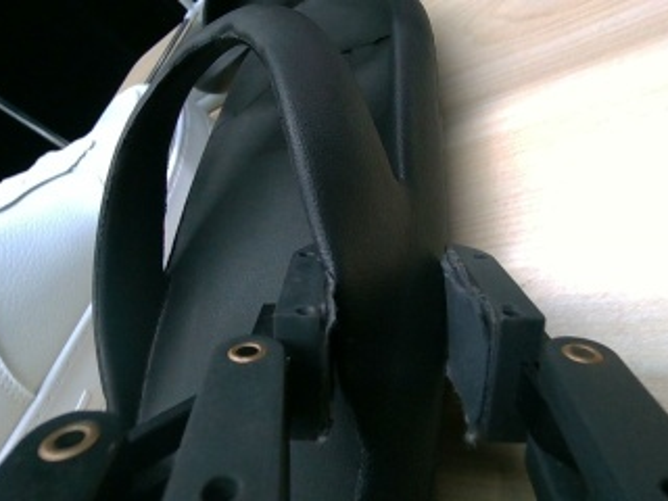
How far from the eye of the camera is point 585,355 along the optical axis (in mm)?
67

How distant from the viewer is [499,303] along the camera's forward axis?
0.241 ft

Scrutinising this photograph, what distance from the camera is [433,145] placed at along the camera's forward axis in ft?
0.393

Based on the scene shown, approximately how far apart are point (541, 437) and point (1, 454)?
20.1 cm

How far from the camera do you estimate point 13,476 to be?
0.166 ft

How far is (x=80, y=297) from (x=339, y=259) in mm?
170

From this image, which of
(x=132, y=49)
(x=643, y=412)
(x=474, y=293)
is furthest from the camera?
(x=132, y=49)

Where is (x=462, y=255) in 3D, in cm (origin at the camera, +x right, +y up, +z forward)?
(2.7, -0.1, 9.4)

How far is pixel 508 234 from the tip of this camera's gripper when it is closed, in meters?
0.043

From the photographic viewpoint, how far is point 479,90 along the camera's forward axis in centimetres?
16.7

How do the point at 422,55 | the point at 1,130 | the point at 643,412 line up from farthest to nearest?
the point at 1,130, the point at 422,55, the point at 643,412

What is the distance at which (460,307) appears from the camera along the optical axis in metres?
0.085

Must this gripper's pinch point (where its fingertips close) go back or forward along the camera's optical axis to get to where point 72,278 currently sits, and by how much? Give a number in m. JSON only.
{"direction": "forward", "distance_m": 0.095}

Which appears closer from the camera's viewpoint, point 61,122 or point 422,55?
point 422,55

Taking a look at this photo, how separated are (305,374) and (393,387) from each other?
2.1 centimetres

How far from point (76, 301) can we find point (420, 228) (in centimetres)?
17.4

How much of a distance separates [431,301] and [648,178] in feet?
0.223

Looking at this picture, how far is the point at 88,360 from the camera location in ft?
0.673

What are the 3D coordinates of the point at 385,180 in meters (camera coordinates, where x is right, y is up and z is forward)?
(0.011, 0.015, 0.095)

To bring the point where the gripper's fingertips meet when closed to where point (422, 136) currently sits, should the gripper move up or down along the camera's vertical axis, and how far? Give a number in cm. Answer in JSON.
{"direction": "up", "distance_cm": 3.8}

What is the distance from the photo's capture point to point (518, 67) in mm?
160

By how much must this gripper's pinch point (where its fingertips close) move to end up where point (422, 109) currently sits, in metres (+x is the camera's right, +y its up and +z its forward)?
(0.011, 0.047, 0.011)

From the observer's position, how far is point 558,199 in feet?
0.408

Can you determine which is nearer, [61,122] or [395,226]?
[395,226]

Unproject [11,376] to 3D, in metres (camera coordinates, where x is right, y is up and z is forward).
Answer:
(-0.128, -0.050, 0.183)

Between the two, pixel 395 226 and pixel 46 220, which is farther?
pixel 46 220

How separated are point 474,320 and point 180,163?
0.711ft
